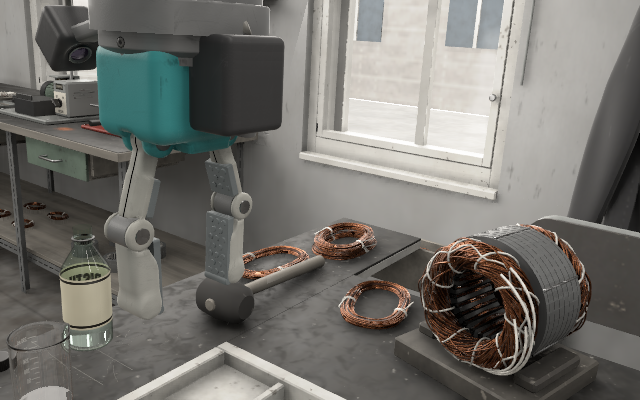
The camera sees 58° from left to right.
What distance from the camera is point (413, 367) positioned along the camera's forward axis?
856 millimetres

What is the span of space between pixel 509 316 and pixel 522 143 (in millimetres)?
1246

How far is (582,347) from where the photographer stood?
187.5cm

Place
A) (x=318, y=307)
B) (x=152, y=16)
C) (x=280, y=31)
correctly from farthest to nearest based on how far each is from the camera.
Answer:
(x=280, y=31), (x=318, y=307), (x=152, y=16)

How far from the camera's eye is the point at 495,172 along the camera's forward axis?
1.971 metres

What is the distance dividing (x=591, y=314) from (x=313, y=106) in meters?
1.437

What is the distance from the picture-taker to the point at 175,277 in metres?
2.449

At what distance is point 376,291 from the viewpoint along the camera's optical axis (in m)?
1.102

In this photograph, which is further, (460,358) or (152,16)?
(460,358)

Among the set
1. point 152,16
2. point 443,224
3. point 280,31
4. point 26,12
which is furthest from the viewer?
point 26,12

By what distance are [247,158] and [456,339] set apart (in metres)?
1.911

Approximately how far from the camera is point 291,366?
33.11 inches

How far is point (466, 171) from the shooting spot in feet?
6.671

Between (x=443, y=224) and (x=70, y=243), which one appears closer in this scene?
(x=443, y=224)

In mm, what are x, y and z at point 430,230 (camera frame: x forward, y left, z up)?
(2124, -405, -112)

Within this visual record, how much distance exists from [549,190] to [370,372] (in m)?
1.232

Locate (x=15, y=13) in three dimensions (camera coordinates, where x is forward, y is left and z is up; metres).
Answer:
(3.545, 1.862, 1.140)

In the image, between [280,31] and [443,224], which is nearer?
[443,224]

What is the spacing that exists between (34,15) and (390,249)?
3.109m

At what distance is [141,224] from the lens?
0.227 m

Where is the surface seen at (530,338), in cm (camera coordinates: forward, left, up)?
(71.7, -26.0, -17.1)

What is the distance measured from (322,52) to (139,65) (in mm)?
2155

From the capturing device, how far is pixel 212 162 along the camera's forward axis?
266 millimetres
